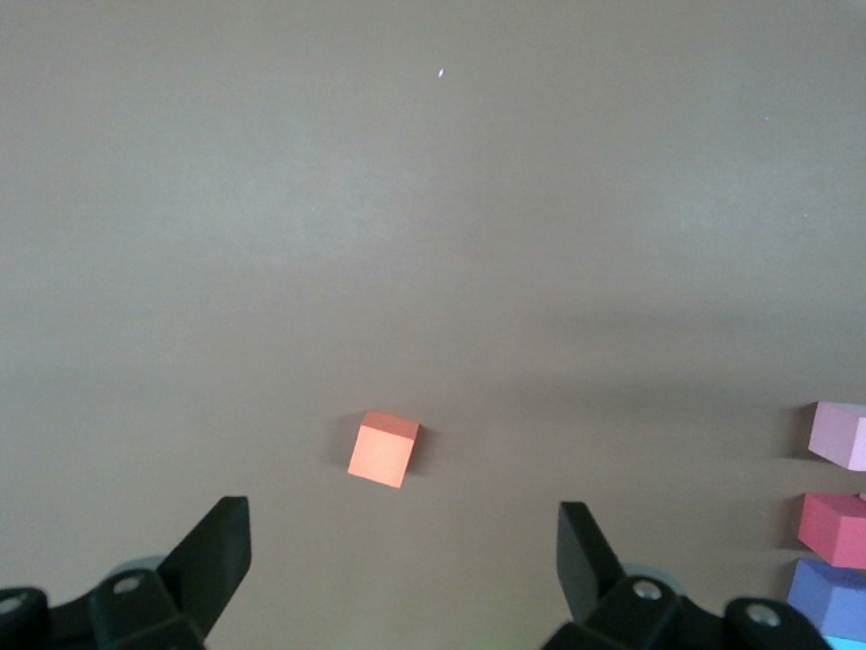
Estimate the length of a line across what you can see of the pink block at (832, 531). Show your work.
Real size ≈ 8.0 cm
Edges: (831, 563), (834, 494)
Apparent size = √((834 − 831)² + (563 − 494)²) = 69 px
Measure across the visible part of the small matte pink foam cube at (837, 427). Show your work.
Real size ≈ 6.6 cm
Edges: (837, 404), (837, 463)
Apparent size = 463 − 404 = 59 px
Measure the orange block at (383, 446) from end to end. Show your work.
Real size ≈ 7.6 cm
Edges: (373, 479), (393, 416)
Apparent size = √((393 − 373)² + (479 − 416)²) = 66 px
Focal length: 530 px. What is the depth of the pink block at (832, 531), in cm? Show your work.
Distance = focal length × real size / apparent size = 530 × 8.0 / 69 = 61.4 cm
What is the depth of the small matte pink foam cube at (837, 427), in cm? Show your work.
Distance = focal length × real size / apparent size = 530 × 6.6 / 59 = 59.3 cm
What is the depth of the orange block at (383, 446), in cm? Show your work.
Distance = focal length × real size / apparent size = 530 × 7.6 / 66 = 61.0 cm
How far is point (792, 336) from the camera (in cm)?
60.2
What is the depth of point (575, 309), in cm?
60.9
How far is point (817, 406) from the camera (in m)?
0.61
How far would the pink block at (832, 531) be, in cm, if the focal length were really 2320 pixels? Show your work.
Distance = focal length × real size / apparent size = 2320 × 8.0 / 69 = 269.0 cm
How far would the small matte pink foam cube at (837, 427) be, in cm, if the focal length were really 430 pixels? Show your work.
Distance = focal length × real size / apparent size = 430 × 6.6 / 59 = 48.1 cm
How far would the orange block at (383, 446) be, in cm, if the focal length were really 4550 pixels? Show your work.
Distance = focal length × real size / apparent size = 4550 × 7.6 / 66 = 523.9 cm
